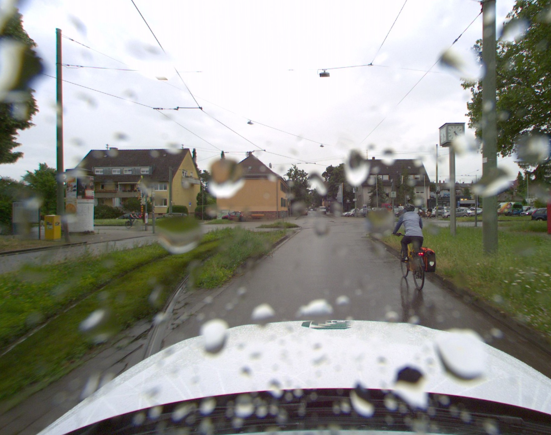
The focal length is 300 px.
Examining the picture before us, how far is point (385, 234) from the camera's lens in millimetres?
13551

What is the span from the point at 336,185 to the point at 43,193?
165 ft

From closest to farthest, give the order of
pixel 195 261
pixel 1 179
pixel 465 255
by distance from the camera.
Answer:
1. pixel 465 255
2. pixel 195 261
3. pixel 1 179

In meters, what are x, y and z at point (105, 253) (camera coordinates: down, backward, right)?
(0.97, -9.23, -4.64)

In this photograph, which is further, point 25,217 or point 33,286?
point 25,217

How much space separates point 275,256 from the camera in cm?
985

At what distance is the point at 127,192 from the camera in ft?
184

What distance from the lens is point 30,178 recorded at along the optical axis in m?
52.2

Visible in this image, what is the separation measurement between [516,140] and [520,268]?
1764cm

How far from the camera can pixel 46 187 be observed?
51.6m

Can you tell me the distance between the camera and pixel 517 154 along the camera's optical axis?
18995 mm

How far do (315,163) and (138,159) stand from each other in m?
44.6

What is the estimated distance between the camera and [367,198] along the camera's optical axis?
66177mm

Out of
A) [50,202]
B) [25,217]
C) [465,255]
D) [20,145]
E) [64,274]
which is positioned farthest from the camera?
[50,202]

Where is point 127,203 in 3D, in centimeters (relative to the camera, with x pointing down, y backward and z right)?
(-251, -5781, -2568)

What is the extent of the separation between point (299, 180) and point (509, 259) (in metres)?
68.8

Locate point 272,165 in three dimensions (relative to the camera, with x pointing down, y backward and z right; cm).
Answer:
(-896, -5246, -20)

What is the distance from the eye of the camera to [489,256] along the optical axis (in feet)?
19.3

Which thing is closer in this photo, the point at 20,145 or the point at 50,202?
the point at 20,145

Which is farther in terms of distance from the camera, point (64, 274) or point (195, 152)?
point (195, 152)

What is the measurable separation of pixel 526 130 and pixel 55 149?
27.2 metres

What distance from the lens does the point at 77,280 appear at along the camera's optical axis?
6621 mm

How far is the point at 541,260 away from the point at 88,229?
2305 cm
